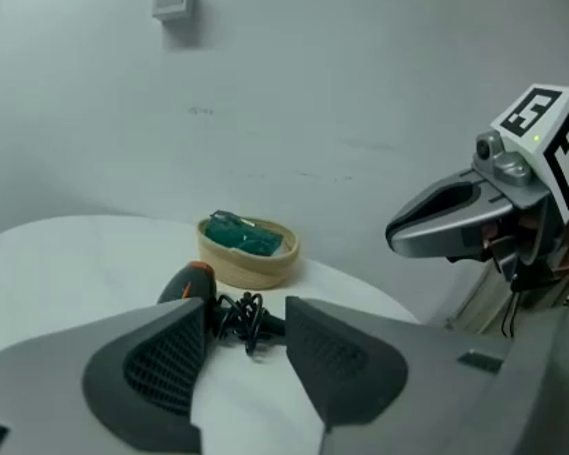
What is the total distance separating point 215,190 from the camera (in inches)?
20.63

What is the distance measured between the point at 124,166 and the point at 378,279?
33.54 inches

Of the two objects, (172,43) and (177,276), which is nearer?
(177,276)

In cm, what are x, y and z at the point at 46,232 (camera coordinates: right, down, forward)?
(-71.4, 4.5, 38.5)

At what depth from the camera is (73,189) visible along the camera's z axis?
19.90 inches

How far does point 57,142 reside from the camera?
0.416 m

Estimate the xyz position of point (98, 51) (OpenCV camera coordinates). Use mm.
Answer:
(-493, -482, 301)

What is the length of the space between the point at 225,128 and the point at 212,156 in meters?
0.078

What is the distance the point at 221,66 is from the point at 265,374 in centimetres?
59.4

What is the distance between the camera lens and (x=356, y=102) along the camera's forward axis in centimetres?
43.0

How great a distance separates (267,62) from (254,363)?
57.1cm

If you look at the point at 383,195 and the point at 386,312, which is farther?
the point at 383,195

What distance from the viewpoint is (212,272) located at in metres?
0.314

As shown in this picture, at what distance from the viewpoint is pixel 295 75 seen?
39.5 centimetres

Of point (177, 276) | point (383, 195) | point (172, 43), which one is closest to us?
point (177, 276)

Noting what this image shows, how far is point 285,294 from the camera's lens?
41.3cm

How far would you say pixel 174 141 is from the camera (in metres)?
0.453

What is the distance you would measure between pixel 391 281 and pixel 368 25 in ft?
2.318

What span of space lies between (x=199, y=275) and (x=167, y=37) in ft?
1.784

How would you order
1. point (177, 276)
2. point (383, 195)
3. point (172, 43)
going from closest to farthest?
point (177, 276) → point (172, 43) → point (383, 195)

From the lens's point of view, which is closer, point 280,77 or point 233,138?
point 280,77

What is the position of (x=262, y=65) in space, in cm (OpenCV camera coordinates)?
(-3.5, -35.9, 37.9)

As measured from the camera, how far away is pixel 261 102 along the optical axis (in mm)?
422
